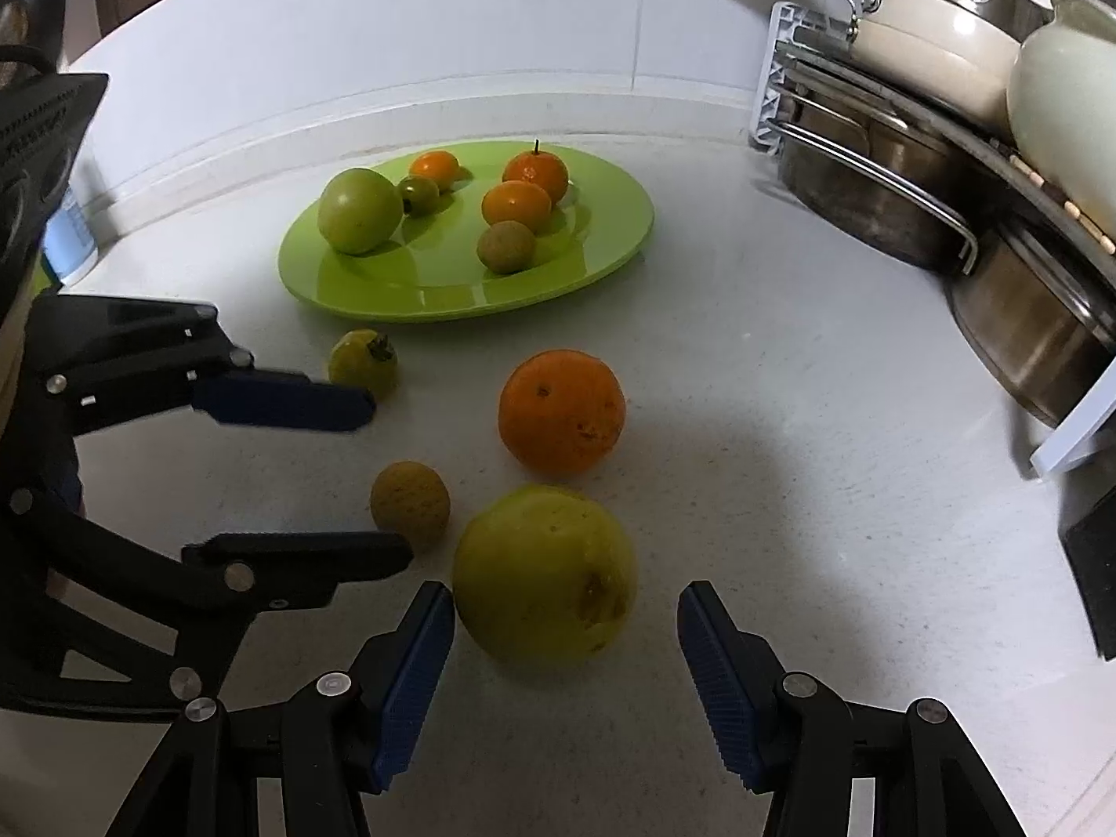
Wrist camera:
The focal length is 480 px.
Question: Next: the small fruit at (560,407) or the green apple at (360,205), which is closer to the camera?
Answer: small fruit

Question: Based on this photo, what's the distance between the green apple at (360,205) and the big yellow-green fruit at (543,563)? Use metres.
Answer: 0.215

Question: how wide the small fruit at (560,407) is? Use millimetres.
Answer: 40

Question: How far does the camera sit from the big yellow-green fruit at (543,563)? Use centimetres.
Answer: 10.4

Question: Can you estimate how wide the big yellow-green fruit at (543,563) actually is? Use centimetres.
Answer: 4.4

